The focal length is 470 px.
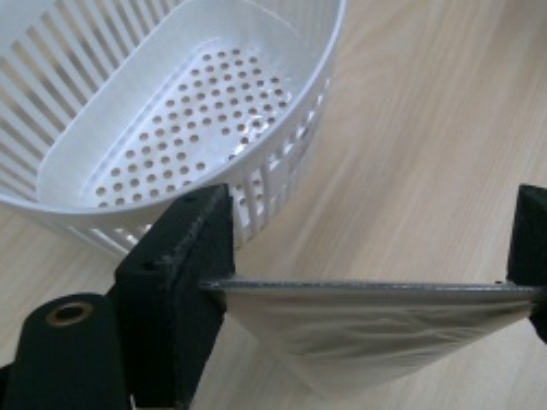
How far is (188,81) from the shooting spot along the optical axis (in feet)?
0.891

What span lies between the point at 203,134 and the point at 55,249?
92 mm

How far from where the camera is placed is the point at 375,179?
24.9cm

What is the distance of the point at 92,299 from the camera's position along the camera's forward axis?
74mm

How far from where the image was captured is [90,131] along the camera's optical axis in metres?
0.242

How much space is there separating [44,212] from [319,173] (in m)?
0.142

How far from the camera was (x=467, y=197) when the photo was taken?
24.4 centimetres

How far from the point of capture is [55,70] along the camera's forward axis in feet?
0.693

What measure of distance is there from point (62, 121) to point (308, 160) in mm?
117

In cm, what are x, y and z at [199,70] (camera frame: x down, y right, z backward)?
(-7.7, -4.1, -27.4)

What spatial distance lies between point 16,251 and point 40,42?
104 millimetres

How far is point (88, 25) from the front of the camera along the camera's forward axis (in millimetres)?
214

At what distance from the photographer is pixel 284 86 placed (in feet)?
0.880

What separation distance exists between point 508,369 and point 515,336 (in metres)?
0.016

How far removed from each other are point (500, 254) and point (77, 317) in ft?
0.703

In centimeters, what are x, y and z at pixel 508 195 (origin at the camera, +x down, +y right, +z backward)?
(-0.5, 12.8, -24.3)

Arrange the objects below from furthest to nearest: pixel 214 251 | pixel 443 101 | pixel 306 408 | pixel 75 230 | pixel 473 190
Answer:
pixel 443 101 → pixel 473 190 → pixel 306 408 → pixel 75 230 → pixel 214 251

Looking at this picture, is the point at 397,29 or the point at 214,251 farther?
the point at 397,29

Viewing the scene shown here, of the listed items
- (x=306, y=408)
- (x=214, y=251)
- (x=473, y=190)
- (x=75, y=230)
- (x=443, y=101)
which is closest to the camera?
(x=214, y=251)

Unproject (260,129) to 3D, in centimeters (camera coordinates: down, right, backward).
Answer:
(-4.1, -0.6, -25.9)

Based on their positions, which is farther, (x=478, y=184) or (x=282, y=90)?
(x=282, y=90)

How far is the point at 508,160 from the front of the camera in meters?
0.250

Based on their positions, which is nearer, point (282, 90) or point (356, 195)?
point (356, 195)
